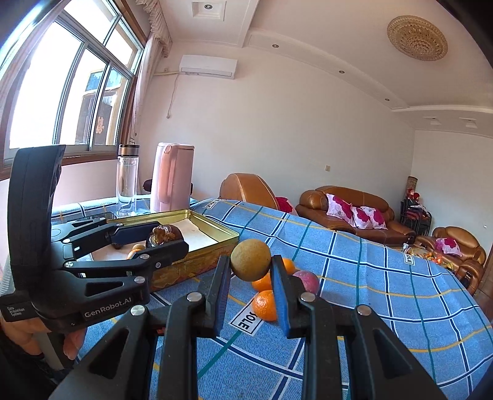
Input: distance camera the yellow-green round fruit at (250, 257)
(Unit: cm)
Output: about 11 cm
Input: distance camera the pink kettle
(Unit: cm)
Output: about 50 cm
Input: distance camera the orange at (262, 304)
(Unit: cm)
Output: about 23 cm
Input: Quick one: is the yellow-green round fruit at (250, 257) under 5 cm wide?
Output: yes
